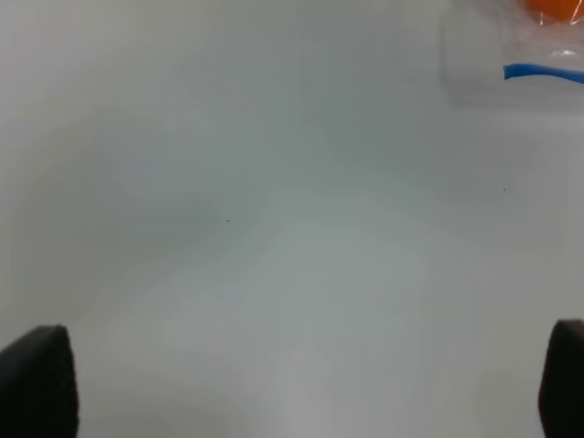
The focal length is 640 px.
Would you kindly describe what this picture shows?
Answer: A mostly empty, pale grey surface is seen from above, with part of a clear plastic item with a blue strip and something orange at the top right, and dark gripper tips at the lower corners.
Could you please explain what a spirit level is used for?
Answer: A spirit level is used to check whether a surface is perfectly horizontal or vertical.
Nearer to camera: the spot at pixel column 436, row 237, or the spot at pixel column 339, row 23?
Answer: the spot at pixel column 436, row 237
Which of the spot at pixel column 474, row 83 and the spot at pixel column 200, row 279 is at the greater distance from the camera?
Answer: the spot at pixel column 474, row 83
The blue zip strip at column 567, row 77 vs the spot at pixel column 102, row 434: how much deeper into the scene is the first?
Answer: 139 millimeters
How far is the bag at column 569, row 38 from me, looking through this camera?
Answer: 528 millimeters
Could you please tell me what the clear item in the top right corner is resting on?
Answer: A pale, smooth surface
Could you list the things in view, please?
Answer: Clear plastic item, blue strip, orange object, pale surface, two dark gripper tips
